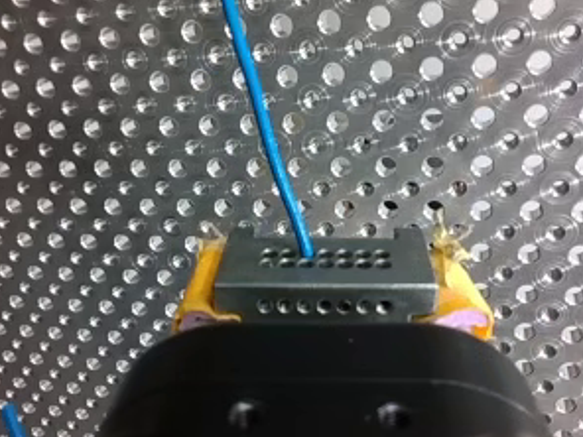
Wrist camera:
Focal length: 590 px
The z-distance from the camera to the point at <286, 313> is 11.4 centimeters.
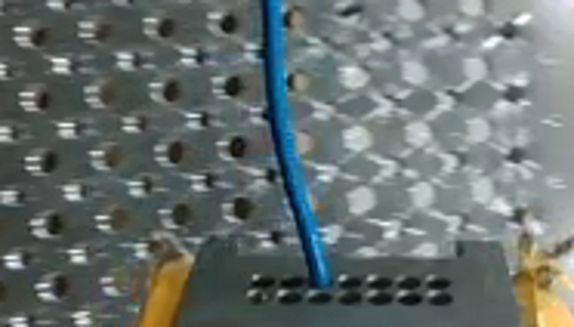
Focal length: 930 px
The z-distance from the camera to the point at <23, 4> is 31.7 centimeters.
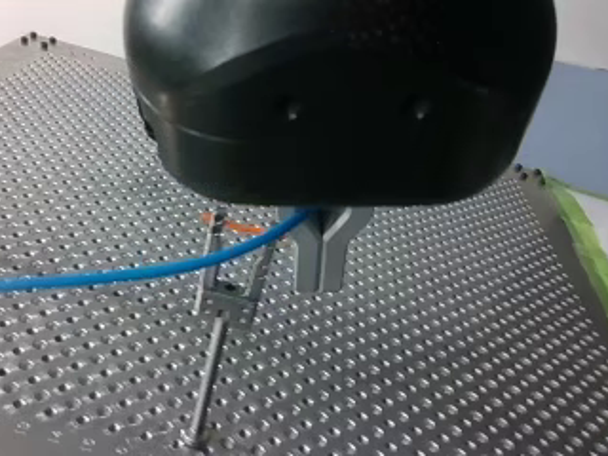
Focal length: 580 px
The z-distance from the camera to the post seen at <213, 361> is 32.4 centimeters.
